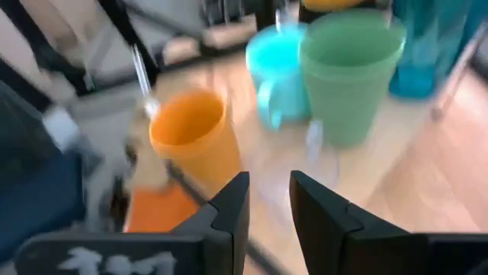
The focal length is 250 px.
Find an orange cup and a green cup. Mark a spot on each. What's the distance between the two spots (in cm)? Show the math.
Orange cup: pixel (192, 136), depth ≈ 28.1 cm
Green cup: pixel (351, 48), depth ≈ 25.0 cm
Offset across the image ≈ 19.0 cm
Depth offset = 28.1 − 25.0 = 3.1 cm
Distance = √(offset across the image² + depth offset²) = √(19.0² + 3.1²) = 19.3 cm
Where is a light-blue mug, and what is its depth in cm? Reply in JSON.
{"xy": [273, 46], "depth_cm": 32.6}
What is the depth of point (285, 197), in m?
0.275
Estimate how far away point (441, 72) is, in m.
0.301
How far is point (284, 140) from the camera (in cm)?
32.1
